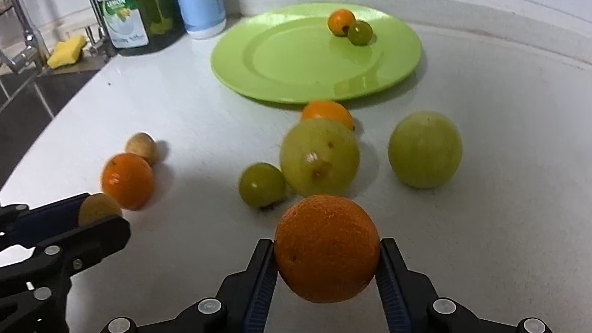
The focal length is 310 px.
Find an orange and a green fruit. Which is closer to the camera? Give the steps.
Orange: pixel (325, 240), depth ~ 9.9 cm
Green fruit: pixel (424, 144), depth ~ 18.1 cm
Comparison: 9.9 < 18.1
Answer: orange
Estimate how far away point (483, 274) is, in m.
0.16
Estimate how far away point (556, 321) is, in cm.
13.3
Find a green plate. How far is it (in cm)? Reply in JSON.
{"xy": [283, 55], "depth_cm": 32.1}
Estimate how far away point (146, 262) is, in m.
0.17
